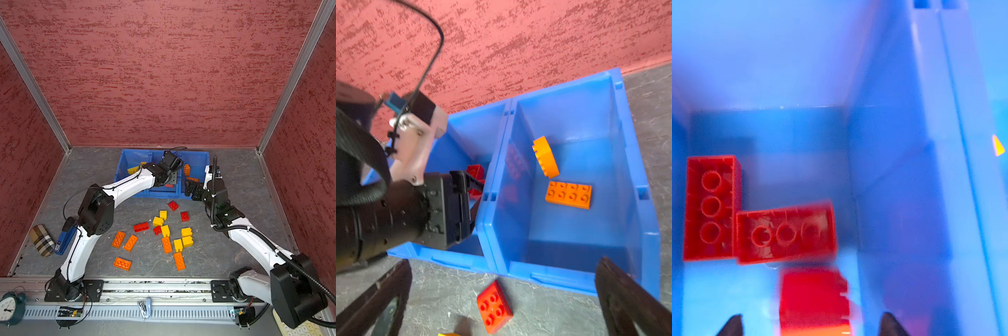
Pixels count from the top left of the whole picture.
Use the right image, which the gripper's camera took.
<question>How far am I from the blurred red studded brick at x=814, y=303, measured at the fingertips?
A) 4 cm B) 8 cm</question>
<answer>A</answer>
